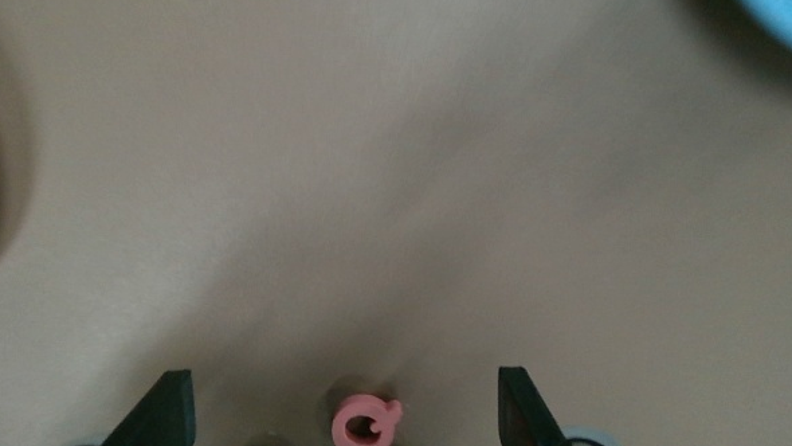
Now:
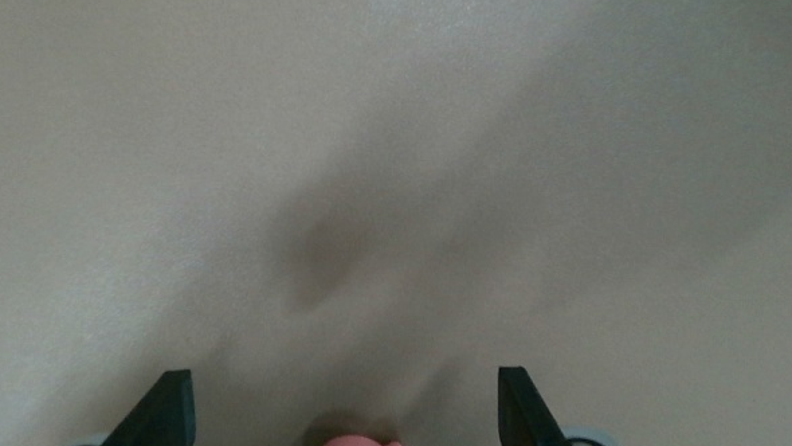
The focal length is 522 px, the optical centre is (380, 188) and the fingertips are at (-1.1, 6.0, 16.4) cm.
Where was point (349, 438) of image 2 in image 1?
[361, 396]
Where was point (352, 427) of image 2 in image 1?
[364, 387]
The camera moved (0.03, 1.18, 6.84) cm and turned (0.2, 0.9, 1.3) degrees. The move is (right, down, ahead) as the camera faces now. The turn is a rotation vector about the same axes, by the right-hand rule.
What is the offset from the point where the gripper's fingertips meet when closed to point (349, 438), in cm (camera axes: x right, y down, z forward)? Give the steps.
Same point in image 1: (361, 396)
Lens distortion: small
Corrected for the turn = (361, 396) rotated by (-0.2, -0.9, -1.3) degrees = (358, 399)
Parallax in y = 399 - 438 = -39 px
Pixels from centre = 399 - 188 = 211 px
Depth = (focal length * move down - pixels from centre * move ahead) / parallax = (522 * 1.18 - 211 * 6.84) / (-39) = (615.96 - 1443.24) / (-39) = -827.28 / (-39) = 21.2 cm
Right of the camera = (x - centre x) * depth / focal length = (349 - 380) * 21.2 / 522 = -1.3 cm
Down from the camera = (y - centre y) * depth / focal length = (438 - 188) * 21.2 / 522 = 10.2 cm
From the fingertips = (right, down, depth) - fingertips = (-1.3, 10.2, 21.2) - (-1.1, 6.0, 16.4) = (-0.2, 4.2, 4.8) cm
Between the fingers? no
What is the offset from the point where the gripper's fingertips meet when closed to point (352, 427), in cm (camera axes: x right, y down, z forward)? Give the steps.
Same point in image 1: (364, 387)
Lens distortion: small
Corrected for the turn = (364, 387) rotated by (-0.2, -0.9, -1.3) degrees = (360, 390)
Parallax in y = 390 - 427 = -37 px
Pixels from centre = 390 - 188 = 202 px
Depth = (focal length * move down - pixels from centre * move ahead) / parallax = (522 * 1.18 - 202 * 6.84) / (-37) = (615.96 - 1381.68) / (-37) = -765.72 / (-37) = 20.7 cm
Right of the camera = (x - centre x) * depth / focal length = (352 - 380) * 20.7 / 522 = -1.1 cm
Down from the camera = (y - centre y) * depth / focal length = (427 - 188) * 20.7 / 522 = 9.5 cm
From the fingertips = (right, down, depth) - fingertips = (-1.1, 9.5, 20.7) - (-1.1, 6.0, 16.4) = (0.0, 3.5, 4.3) cm
Between the fingers? no
